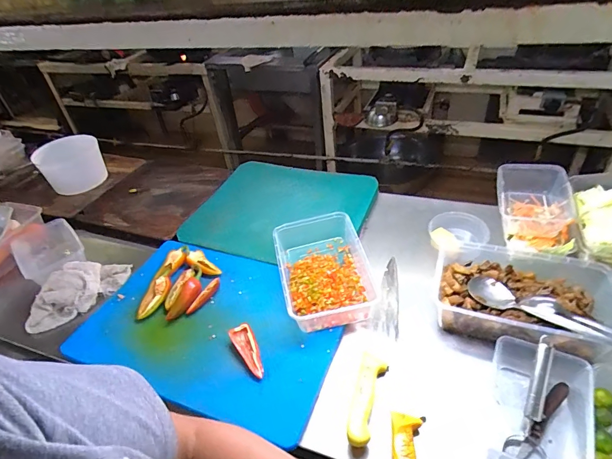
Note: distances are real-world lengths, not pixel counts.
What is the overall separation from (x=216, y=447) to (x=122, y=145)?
2643 millimetres

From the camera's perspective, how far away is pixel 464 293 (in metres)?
0.632

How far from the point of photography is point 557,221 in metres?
0.706

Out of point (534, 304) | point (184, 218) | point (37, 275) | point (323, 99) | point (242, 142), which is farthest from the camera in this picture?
point (242, 142)

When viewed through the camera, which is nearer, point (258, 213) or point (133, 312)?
point (133, 312)

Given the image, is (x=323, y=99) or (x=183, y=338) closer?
(x=183, y=338)

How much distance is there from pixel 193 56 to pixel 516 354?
75.55 inches

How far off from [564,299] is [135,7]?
2.229 ft

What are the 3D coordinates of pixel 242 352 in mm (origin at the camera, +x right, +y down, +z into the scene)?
(-100, 193, 604)

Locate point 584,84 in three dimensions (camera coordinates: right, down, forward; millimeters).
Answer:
(1127, -588, 1548)

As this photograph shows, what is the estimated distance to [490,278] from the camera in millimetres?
636

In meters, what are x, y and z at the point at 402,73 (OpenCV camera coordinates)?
(0.459, -0.743, 1.826)

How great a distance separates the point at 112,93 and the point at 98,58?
24.8cm

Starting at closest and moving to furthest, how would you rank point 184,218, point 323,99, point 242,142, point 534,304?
point 534,304 < point 184,218 < point 323,99 < point 242,142

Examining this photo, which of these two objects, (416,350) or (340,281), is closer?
(416,350)

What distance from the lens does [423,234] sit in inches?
31.39

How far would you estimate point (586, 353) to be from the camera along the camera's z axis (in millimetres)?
550

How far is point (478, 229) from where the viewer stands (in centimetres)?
79.1

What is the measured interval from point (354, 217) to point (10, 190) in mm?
1051

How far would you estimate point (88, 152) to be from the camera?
3.372ft

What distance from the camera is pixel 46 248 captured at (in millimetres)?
871

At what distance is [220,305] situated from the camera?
69.7cm

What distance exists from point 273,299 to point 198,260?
179 mm
